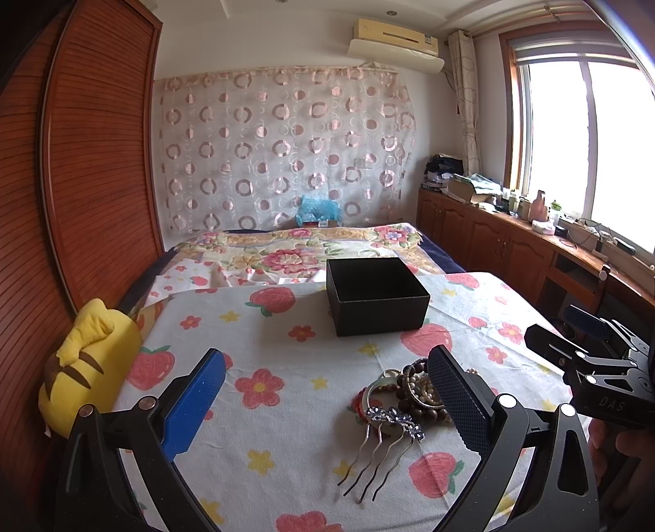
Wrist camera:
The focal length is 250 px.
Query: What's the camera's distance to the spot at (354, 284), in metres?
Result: Looks like 0.422 metres.
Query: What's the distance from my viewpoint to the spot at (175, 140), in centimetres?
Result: 161.5 centimetres, roughly.
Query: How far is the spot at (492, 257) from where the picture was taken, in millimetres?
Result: Somewhere near 1403 millimetres.
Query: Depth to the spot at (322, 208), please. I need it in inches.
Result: Roughly 83.3 inches from the viewpoint.
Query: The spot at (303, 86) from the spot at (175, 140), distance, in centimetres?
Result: 116.6 centimetres
